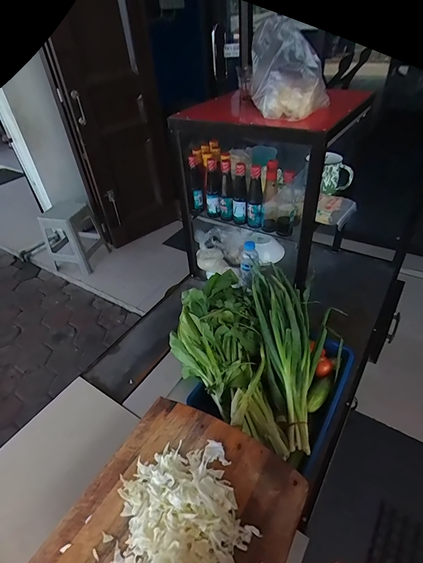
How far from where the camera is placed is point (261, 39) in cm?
64.3

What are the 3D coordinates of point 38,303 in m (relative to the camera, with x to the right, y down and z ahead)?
(-1.302, 0.163, 2.395)

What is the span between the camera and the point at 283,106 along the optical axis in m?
0.637

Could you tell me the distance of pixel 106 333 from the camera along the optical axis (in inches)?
83.63

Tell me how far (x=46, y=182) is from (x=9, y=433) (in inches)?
69.15

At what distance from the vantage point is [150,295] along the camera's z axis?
2.241m

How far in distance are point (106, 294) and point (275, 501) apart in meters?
2.127

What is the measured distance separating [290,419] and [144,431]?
27.6 cm

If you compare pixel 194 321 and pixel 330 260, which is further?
pixel 330 260

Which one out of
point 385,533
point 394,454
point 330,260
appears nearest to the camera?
point 330,260

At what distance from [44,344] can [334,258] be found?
1.856 meters

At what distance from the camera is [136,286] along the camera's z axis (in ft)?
7.702

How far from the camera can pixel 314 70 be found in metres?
0.594

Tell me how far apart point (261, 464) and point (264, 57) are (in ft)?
2.453

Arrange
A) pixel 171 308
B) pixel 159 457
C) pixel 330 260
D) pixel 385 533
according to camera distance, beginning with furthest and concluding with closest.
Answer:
1. pixel 385 533
2. pixel 330 260
3. pixel 171 308
4. pixel 159 457

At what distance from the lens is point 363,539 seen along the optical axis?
1.162 m

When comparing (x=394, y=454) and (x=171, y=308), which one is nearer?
(x=171, y=308)

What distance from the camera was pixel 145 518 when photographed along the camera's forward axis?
0.424m

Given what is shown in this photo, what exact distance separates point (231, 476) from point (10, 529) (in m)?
0.445

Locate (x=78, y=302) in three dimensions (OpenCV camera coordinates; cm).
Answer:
(-98.2, 15.6, 234.2)

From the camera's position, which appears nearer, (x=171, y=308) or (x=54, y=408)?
(x=54, y=408)

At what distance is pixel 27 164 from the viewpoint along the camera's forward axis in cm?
243.5

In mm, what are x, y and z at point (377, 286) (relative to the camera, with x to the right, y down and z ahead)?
(526, 17, 1007)
